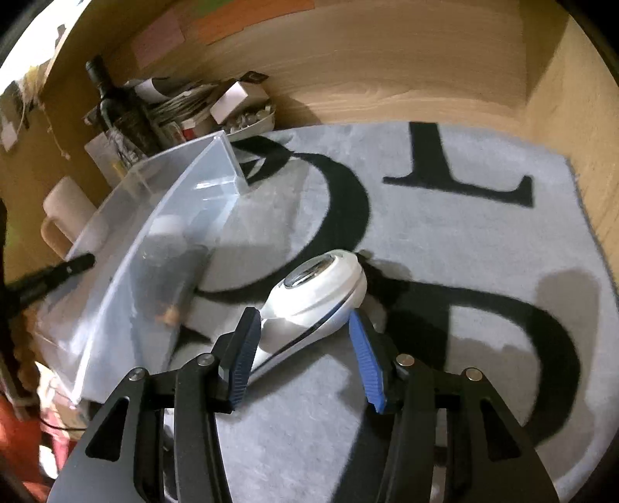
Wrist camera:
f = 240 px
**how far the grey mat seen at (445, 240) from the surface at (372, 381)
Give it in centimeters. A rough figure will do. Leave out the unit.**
13

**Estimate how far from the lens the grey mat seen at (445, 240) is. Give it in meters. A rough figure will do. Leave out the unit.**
0.16

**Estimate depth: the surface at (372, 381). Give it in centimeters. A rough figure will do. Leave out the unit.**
7

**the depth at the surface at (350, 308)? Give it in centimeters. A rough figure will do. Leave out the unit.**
12

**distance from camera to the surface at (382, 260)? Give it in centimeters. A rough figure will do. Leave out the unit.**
16

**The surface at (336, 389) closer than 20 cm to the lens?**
Yep.

